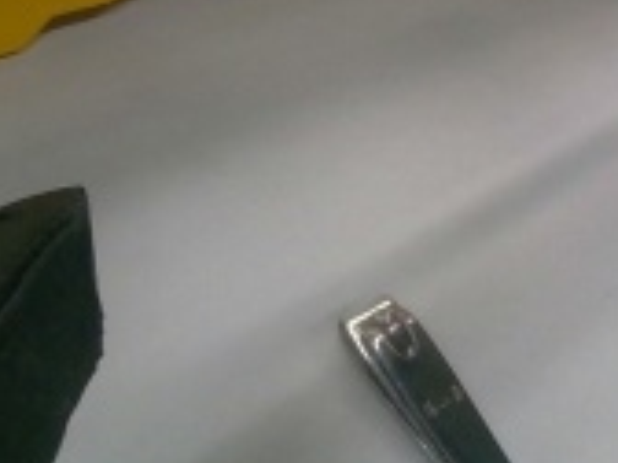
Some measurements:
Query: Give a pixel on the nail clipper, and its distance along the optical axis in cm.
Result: [450, 442], 14.9 cm
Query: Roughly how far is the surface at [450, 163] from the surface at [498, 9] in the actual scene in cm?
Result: 7.1 cm
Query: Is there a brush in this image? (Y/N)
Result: N
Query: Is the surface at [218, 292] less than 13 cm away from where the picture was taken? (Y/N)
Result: N
